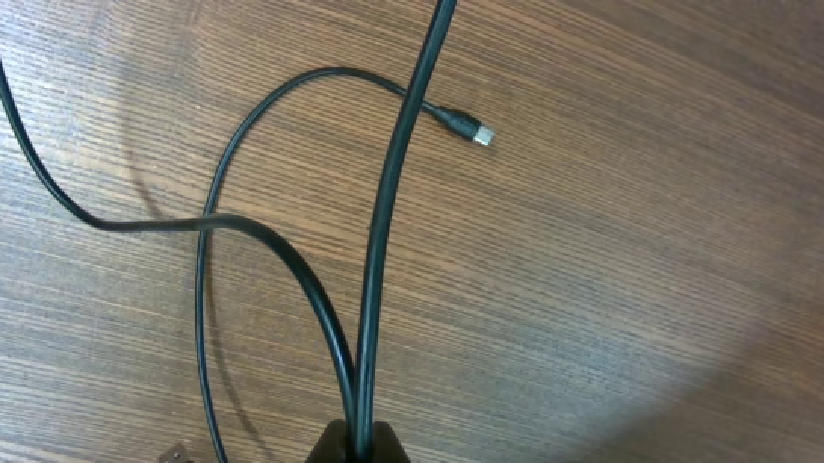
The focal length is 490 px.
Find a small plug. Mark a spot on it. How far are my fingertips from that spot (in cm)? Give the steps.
Where the fingertips would meet: pixel (359, 447), depth ≈ 9.5 cm
Small plug: pixel (461, 123), depth ≈ 23.7 cm
Ahead = object depth - fingertip depth = 23.7 - 9.5 = 14.2 cm
Right of the fingertips ≈ 4.8 cm
Down from the fingertips ≈ -10.6 cm
Total distance = √(ahead² + right² + down²) = √(14.2² + 4.8² + (-10.6)²) = 18.4 cm
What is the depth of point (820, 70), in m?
0.27
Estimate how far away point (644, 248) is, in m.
0.26
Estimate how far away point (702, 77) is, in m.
0.26
